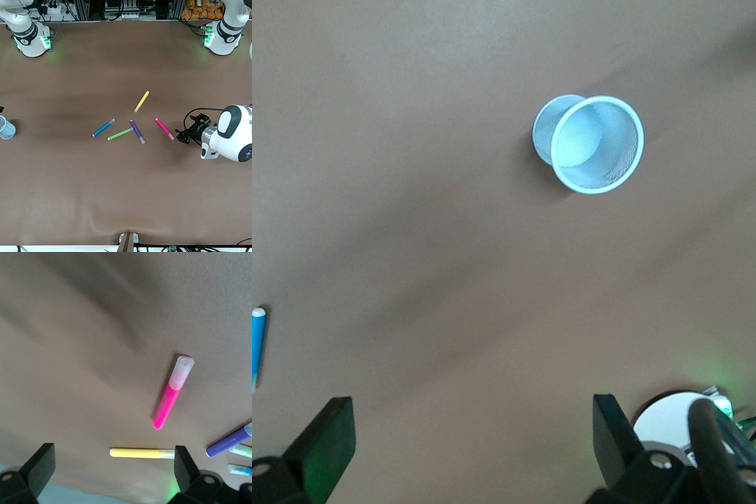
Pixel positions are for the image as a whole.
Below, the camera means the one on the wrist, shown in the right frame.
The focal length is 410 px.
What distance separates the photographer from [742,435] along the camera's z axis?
61.9 cm

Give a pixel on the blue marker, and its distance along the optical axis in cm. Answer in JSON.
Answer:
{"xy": [254, 349], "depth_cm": 50.9}

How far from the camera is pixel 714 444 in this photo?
136 mm

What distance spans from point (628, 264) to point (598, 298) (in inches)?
2.42

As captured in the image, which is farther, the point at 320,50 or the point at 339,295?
the point at 339,295

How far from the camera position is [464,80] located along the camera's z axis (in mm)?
431

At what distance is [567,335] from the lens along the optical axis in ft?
1.89

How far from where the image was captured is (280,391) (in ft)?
1.81

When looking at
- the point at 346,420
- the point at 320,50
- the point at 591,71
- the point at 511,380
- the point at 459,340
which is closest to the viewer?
the point at 346,420

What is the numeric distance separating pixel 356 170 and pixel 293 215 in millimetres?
92

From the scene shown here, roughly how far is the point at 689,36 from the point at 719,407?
54.0 cm

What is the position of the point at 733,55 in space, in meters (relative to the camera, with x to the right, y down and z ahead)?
(0.258, -0.220, 0.456)

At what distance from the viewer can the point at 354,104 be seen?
425 millimetres

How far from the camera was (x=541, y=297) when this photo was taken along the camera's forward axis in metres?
0.55

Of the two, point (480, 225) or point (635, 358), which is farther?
point (635, 358)

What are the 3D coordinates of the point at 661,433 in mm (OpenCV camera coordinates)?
(236, 272, 607)

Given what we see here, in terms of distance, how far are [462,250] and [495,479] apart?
0.42 m

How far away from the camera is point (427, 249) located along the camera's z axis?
1.635 ft
